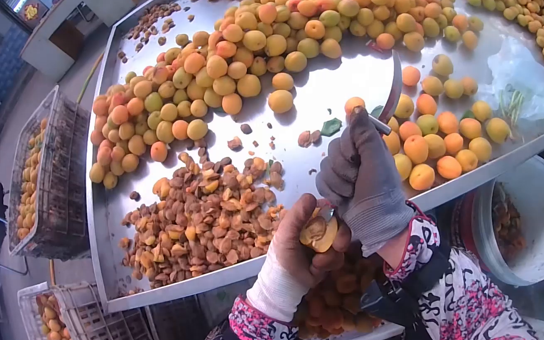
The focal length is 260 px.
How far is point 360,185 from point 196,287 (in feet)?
1.022

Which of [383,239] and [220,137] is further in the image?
[220,137]

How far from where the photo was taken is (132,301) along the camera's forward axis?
0.392m

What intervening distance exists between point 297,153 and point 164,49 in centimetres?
58.5

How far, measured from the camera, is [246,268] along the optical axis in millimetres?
376

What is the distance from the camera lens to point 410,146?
0.356m

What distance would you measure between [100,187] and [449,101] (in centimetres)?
84.7

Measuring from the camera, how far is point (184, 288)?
37.6 cm

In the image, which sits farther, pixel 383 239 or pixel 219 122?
pixel 219 122

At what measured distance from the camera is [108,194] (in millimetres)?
567

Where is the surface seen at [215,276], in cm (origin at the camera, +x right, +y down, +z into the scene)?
(-9.5, 16.9, 37.8)

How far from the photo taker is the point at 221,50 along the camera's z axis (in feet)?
1.479

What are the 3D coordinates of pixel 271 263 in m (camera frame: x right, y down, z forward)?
(-0.002, 0.102, 0.266)

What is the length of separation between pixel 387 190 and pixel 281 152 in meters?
0.267

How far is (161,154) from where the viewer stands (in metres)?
0.511

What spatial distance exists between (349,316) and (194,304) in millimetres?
560

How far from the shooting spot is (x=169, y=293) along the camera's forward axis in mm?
379

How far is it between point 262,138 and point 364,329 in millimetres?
473

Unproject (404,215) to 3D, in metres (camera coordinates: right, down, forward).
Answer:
(0.126, 0.042, 0.217)

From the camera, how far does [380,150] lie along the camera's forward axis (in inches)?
8.41
